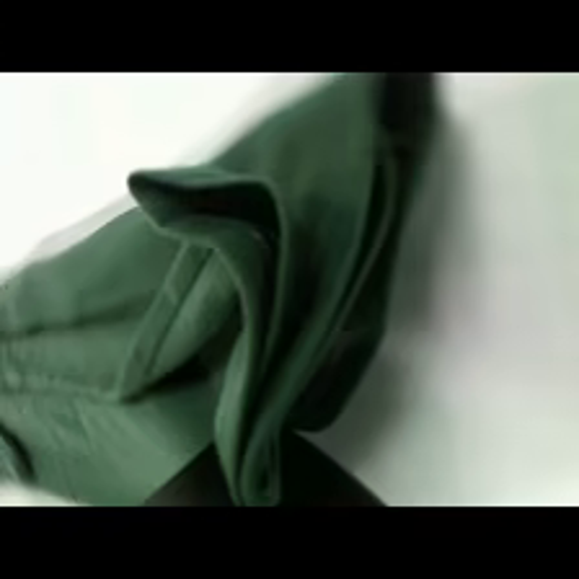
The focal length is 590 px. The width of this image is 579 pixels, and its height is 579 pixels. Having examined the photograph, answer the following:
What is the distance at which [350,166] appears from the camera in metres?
0.179

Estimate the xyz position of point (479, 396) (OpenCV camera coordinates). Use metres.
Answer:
(0.072, 0.024, 0.186)

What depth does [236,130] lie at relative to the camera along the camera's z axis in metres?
0.222

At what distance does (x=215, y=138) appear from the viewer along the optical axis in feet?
0.761

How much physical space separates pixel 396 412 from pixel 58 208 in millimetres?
239

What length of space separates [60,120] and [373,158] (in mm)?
203

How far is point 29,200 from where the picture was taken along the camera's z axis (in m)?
0.372

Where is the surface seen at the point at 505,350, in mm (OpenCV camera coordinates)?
(75, 8, 175)

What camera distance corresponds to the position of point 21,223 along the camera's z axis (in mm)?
389

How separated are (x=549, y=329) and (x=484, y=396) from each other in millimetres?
32

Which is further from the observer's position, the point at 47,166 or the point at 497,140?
the point at 47,166

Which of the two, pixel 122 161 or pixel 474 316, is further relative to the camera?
pixel 122 161

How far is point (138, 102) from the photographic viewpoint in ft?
0.863

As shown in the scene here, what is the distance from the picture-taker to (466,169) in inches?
6.48

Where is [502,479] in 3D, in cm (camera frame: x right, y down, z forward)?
(8.1, 5.1, 19.1)

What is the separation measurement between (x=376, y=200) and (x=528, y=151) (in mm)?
44

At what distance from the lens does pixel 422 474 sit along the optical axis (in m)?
0.209

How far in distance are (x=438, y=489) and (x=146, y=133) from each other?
0.625ft

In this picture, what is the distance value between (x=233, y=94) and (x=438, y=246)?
0.316 feet

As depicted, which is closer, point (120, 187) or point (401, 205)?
point (401, 205)

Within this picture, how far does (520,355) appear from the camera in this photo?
17.2 centimetres
